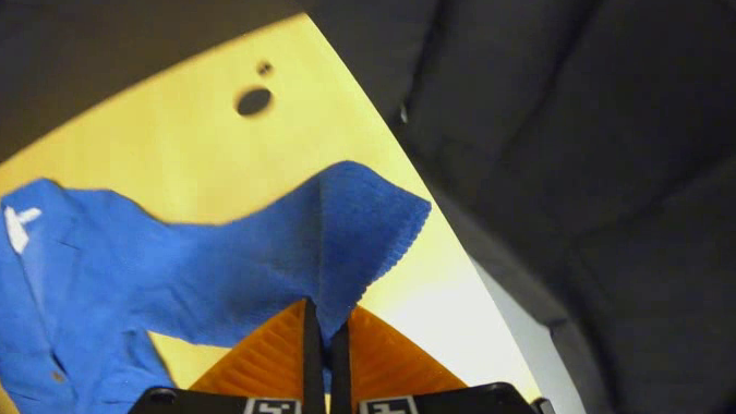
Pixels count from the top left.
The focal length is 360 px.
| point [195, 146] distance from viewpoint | 39.5cm |
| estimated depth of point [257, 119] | 40.6cm |
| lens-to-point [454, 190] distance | 100.1cm |
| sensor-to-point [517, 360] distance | 31.2cm |
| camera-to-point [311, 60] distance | 43.2cm |
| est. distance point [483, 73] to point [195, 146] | 55.5cm |
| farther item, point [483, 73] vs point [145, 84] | Point [483, 73] |
